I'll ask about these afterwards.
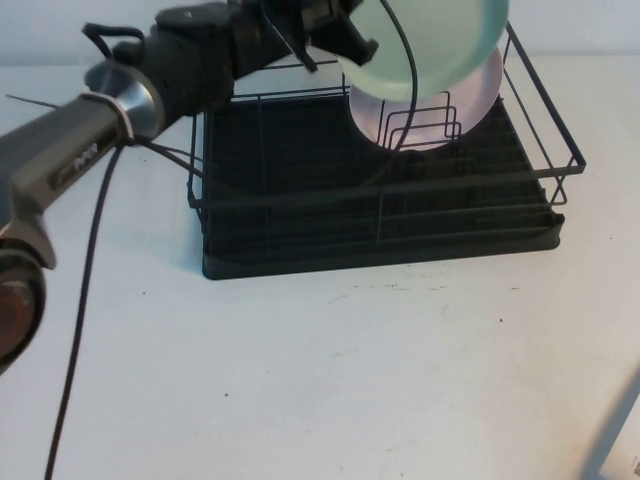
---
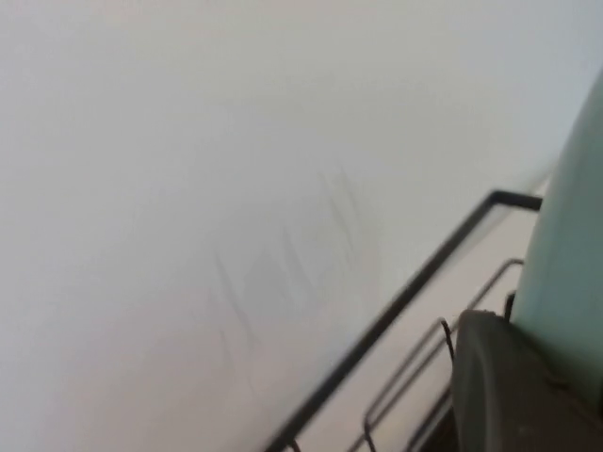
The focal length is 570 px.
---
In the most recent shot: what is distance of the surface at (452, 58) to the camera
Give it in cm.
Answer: roughly 48.6 cm
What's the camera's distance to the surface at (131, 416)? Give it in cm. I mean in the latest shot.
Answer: roughly 38.1 cm
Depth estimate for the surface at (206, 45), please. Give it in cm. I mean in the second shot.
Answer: roughly 35.9 cm
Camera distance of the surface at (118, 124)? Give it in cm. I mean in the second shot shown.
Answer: roughly 33.8 cm
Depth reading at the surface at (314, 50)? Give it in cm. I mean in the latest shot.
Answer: roughly 40.4 cm
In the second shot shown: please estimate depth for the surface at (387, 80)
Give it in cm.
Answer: roughly 44.9 cm
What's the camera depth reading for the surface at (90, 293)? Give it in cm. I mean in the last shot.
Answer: roughly 35.0 cm
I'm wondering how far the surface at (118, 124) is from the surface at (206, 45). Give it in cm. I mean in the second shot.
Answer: roughly 7.5 cm
